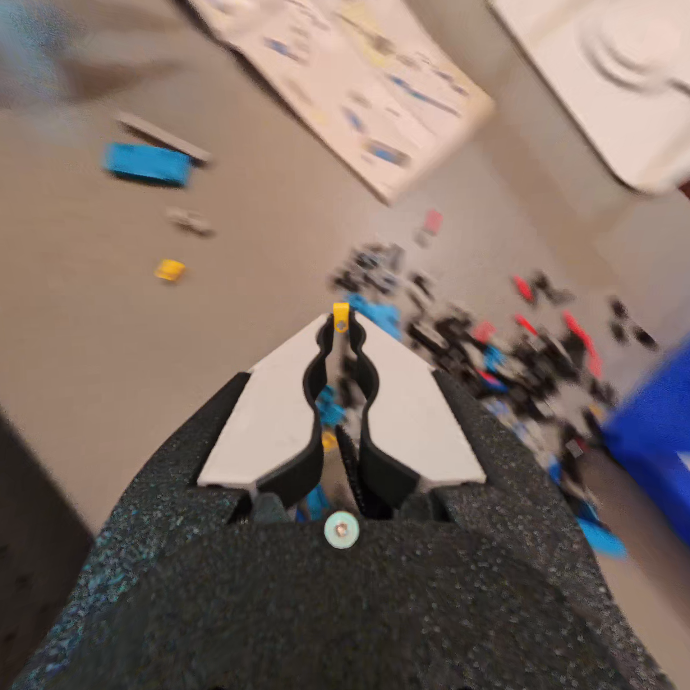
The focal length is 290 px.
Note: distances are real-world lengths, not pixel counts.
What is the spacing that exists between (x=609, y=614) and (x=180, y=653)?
2.50 inches

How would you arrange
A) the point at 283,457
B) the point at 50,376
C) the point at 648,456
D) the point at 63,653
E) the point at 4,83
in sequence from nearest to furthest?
the point at 63,653, the point at 283,457, the point at 648,456, the point at 50,376, the point at 4,83

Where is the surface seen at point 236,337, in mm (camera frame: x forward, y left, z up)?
(211, 79, 5)

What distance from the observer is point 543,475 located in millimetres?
64

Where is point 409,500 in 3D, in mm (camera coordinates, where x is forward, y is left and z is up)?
(60, -13, -32)

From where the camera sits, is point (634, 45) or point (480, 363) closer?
point (480, 363)

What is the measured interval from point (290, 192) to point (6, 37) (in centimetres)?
25.5

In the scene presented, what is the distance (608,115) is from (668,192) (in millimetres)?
80

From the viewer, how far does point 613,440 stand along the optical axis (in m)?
0.201

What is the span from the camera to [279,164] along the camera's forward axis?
227mm

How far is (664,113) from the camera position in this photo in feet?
0.789

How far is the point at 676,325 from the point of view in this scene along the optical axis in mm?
225

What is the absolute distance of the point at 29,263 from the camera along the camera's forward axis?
21.0cm

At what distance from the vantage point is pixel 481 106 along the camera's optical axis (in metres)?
0.237

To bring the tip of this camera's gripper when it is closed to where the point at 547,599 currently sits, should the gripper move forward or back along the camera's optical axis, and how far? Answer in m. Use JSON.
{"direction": "back", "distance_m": 0.109}

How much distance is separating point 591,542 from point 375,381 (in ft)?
0.746

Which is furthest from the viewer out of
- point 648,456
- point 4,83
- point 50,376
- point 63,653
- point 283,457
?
point 4,83

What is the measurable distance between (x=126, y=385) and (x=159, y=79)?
241 mm

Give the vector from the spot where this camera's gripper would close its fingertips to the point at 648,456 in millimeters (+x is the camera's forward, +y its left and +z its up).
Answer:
(10, -171, -78)

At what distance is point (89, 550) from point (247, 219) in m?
0.247

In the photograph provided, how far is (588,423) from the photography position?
0.213 metres

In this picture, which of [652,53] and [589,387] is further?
[652,53]

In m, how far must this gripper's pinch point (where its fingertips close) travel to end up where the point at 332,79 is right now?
0.208

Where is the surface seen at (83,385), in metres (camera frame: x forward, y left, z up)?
(0.203, 0.183, -0.028)

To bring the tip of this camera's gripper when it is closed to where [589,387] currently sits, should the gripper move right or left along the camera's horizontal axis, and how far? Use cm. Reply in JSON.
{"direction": "right", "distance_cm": 18.3}

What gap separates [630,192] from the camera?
236mm
